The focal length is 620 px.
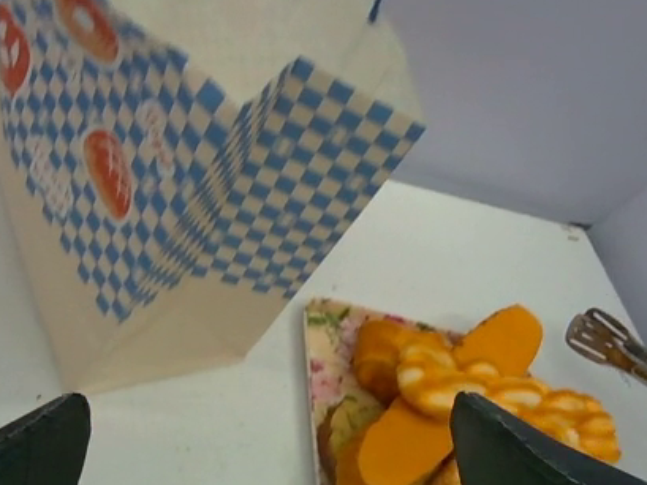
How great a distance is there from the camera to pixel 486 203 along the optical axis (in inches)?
36.91

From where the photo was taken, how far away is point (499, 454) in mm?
114

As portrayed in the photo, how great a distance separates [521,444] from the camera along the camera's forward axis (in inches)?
4.24

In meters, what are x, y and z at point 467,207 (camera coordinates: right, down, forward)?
(0.198, -0.046, 0.863)

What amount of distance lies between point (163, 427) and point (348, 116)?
0.269 metres

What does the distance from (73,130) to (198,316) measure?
158mm

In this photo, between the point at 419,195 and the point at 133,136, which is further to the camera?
the point at 419,195

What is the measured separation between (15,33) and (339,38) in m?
0.192

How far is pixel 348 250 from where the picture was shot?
0.677 metres

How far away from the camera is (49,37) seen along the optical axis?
33.6 cm

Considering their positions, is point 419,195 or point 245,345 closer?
point 245,345

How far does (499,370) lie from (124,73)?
0.402m

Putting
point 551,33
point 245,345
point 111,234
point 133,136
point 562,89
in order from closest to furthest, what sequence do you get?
point 133,136
point 111,234
point 245,345
point 551,33
point 562,89

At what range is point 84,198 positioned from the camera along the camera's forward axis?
35.5 cm

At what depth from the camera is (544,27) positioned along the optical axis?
2.270ft

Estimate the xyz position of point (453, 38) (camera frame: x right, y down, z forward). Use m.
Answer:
(0.137, -0.214, 0.676)

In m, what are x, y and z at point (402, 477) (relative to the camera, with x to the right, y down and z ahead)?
(0.059, 0.177, 0.449)

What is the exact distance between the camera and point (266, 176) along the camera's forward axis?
0.351 meters

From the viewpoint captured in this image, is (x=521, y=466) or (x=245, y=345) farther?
(x=245, y=345)

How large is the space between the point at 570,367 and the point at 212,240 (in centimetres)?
55.1

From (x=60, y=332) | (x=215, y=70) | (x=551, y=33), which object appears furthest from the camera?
(x=551, y=33)

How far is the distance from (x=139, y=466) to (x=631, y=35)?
69.5 centimetres

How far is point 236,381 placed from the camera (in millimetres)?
501
